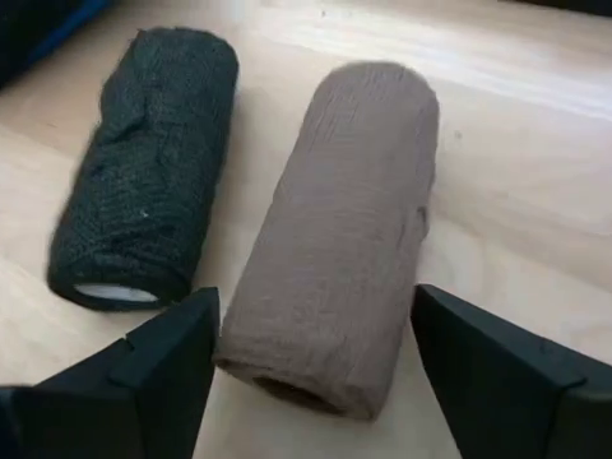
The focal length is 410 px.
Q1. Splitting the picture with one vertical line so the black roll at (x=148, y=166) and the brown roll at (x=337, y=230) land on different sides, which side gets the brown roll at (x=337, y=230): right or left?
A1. right

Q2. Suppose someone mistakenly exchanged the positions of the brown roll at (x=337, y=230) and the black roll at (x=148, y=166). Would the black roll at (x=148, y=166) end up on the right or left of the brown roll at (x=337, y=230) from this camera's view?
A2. right

